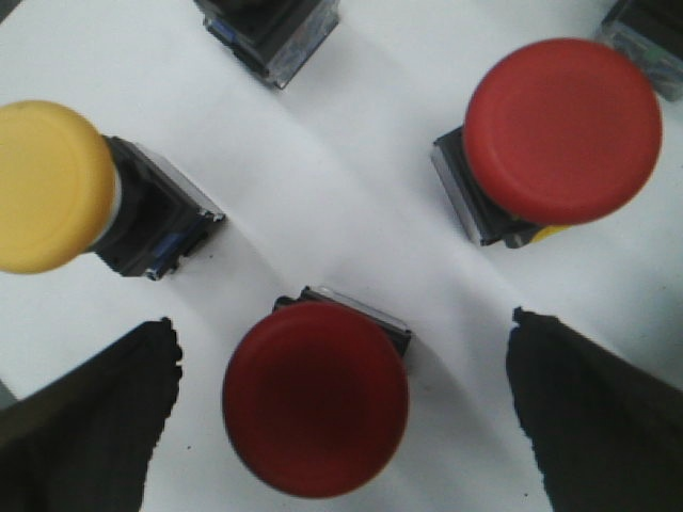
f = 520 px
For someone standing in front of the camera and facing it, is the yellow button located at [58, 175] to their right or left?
Right.

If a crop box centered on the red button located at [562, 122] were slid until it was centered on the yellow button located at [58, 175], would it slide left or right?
Left.

